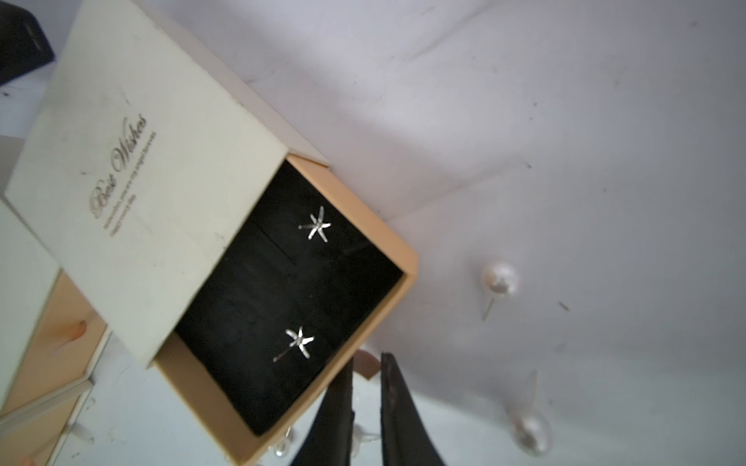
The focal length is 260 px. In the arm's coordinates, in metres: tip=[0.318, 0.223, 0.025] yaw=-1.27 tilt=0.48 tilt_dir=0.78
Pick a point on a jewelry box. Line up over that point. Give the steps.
Jewelry box: at (154, 162)
Where the gripper would land: (373, 358)
Error right in the picture ≈ -0.068 m
Error up in the picture ≈ 0.070 m
Picture right, in the arm's axes = (cos(yaw), sin(yaw)) = (cos(-1.27), sin(-1.27)) = (0.296, -0.955)
Picture up, in the arm's axes = (-sin(yaw), cos(yaw)) = (0.955, 0.296)
Move = error right × picture right + error up × picture up = -0.068 × (0.296, -0.955) + 0.070 × (0.955, 0.296) = (0.047, 0.086) m
New position = tip + move = (0.318, 0.223) + (0.047, 0.086) = (0.365, 0.309) m
Distance to move = √(0.047² + 0.086²) = 0.098 m
Lined up before moving (within 0.02 m)? 0.098 ≥ 0.02, so no
